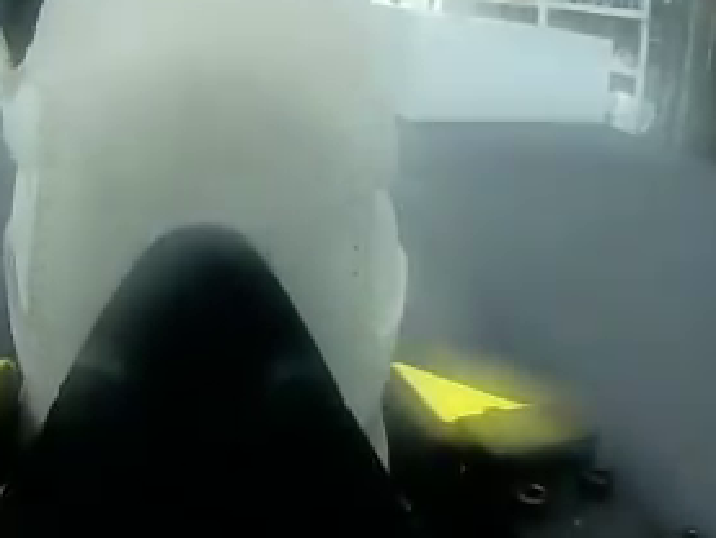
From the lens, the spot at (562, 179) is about thirty-six centimetres away.
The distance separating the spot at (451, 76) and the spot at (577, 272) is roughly thirty-one centimetres.
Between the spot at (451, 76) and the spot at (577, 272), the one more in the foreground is the spot at (577, 272).
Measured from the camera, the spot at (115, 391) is seven centimetres away.
